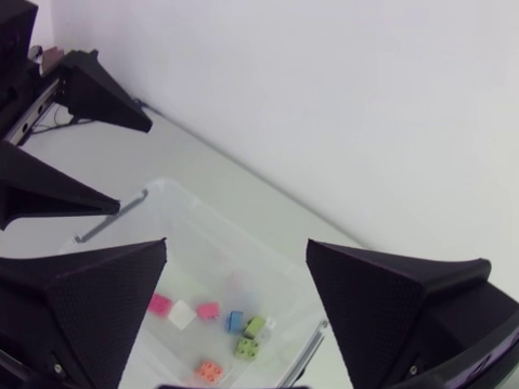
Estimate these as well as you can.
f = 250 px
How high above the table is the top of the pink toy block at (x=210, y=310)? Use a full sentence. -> The top of the pink toy block at (x=210, y=310) is 3.4 cm above the table.
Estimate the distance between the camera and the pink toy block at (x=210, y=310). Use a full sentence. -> The distance from the camera to the pink toy block at (x=210, y=310) is 33.9 cm.
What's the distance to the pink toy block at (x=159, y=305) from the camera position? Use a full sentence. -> Along the camera's viewing axis, the pink toy block at (x=159, y=305) is 34.2 cm out.
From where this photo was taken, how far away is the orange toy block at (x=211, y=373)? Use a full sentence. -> The orange toy block at (x=211, y=373) sits 27.3 cm from the camera.
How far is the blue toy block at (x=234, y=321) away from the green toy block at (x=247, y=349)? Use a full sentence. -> The real-world distance between the blue toy block at (x=234, y=321) and the green toy block at (x=247, y=349) is approximately 4.9 cm.
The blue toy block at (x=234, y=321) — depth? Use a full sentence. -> The image puts the blue toy block at (x=234, y=321) at a depth of 33.0 cm.
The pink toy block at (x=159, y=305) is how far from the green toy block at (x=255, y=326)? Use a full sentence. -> In the real scene, the green toy block at (x=255, y=326) and the pink toy block at (x=159, y=305) are separated by 15.2 cm, point to point.
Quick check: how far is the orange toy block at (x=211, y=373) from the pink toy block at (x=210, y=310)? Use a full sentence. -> The real-world distance between the orange toy block at (x=211, y=373) and the pink toy block at (x=210, y=310) is approximately 10.1 cm.
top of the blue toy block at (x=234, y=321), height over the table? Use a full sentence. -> The top of the blue toy block at (x=234, y=321) is 3.5 cm above the table.
